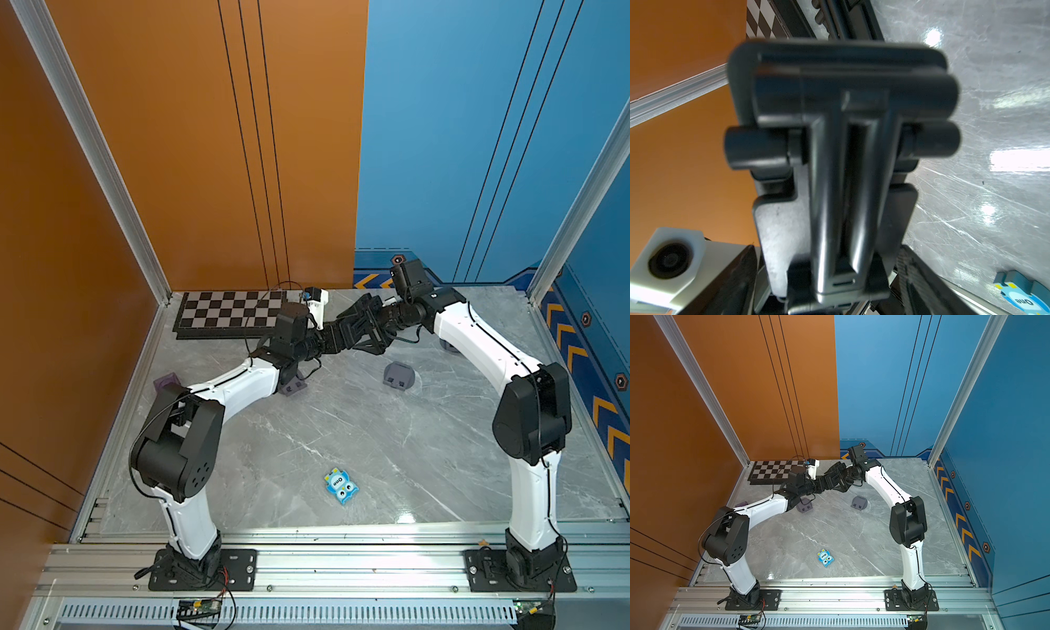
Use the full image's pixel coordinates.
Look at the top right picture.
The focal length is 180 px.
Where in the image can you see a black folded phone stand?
(842, 163)

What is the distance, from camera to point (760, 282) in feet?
0.36

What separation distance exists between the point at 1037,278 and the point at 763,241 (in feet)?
1.16

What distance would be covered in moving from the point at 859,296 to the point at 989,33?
20.4 centimetres

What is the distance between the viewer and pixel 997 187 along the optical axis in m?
0.22

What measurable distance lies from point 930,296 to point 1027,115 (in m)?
0.18

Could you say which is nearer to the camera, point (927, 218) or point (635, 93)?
point (927, 218)

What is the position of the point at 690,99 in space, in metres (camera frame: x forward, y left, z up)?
(0.537, 0.488, 0.176)

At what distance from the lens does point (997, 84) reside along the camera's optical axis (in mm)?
168

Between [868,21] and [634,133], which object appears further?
[634,133]

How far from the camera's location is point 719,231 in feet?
1.89

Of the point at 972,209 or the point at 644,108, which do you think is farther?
the point at 644,108

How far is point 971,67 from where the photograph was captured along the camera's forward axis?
6.85 inches

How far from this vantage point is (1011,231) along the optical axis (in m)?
0.24

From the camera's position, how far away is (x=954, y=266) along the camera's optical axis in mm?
368

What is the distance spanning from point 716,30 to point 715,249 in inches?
20.12

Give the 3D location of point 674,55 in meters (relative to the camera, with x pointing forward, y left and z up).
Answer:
(0.398, 0.406, 0.233)

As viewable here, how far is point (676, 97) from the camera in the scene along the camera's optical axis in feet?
1.66
